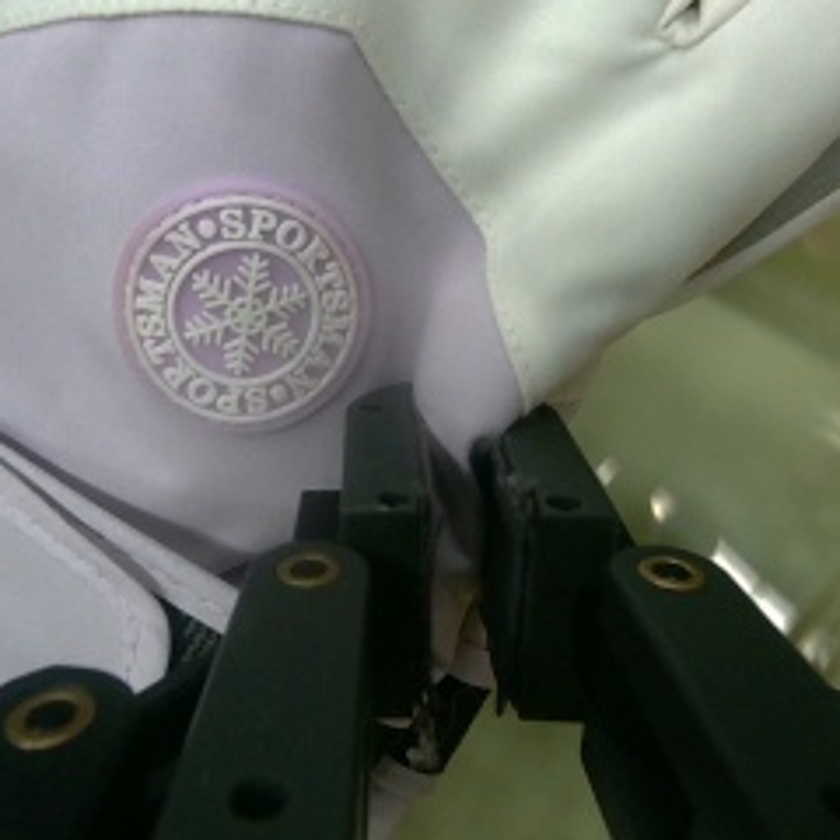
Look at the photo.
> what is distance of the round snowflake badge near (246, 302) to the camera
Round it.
9 cm
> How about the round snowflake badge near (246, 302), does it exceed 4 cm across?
No
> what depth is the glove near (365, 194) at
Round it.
9 cm
